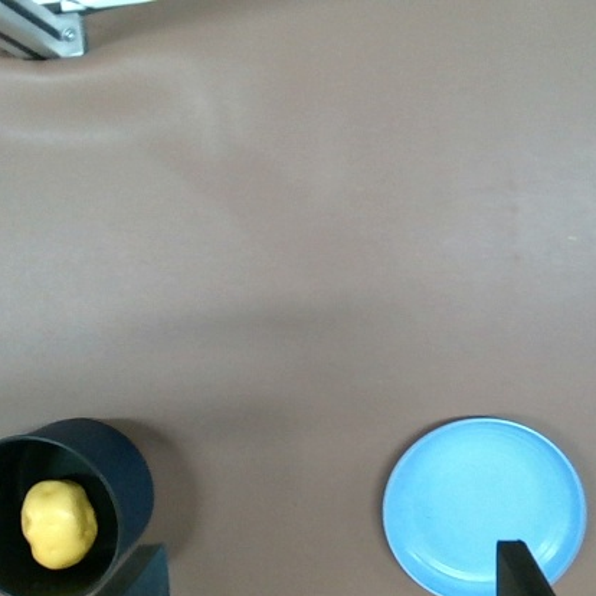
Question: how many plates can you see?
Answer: there is one plate.

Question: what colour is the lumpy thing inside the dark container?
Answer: the lumpy thing is yellow.

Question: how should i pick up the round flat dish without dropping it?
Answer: grip it firmly by the rim

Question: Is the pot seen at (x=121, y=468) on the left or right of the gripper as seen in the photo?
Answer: From what I can see, left.

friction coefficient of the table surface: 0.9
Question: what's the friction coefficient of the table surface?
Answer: the table surface has a friction coefficient of 0.9.

